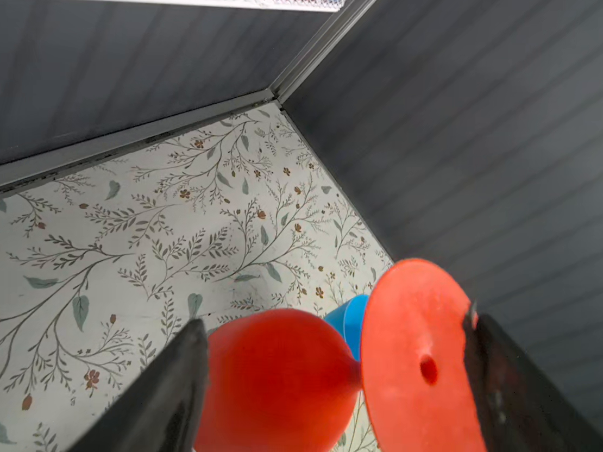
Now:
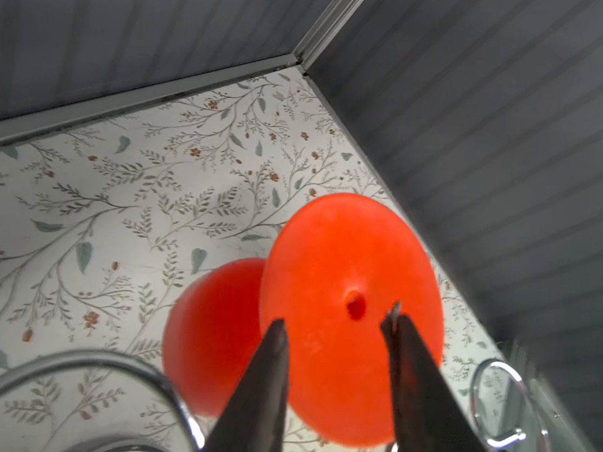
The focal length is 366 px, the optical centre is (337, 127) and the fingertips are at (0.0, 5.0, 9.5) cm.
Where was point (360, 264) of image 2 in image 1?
[427, 329]
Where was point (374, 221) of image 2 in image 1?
[433, 285]
